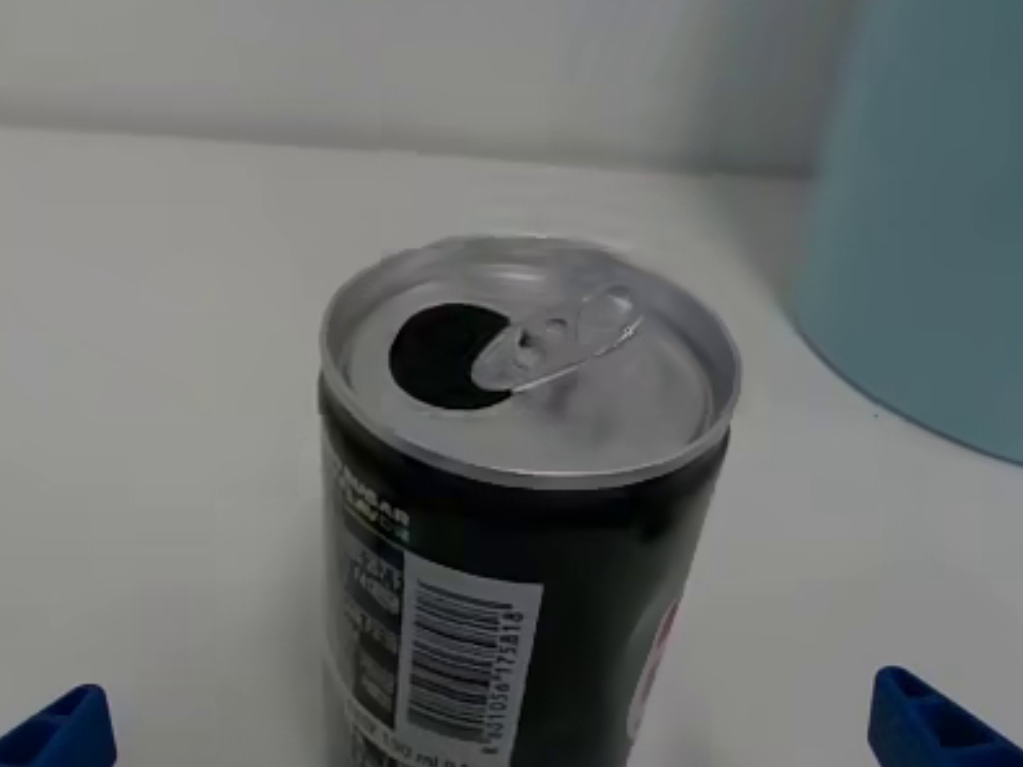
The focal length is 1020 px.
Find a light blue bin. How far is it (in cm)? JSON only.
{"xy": [1000, 55], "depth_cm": 24.0}
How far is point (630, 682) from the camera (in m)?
0.139
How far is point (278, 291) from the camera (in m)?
0.326
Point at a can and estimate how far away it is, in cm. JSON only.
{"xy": [519, 584], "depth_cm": 11.6}
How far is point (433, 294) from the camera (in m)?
0.137
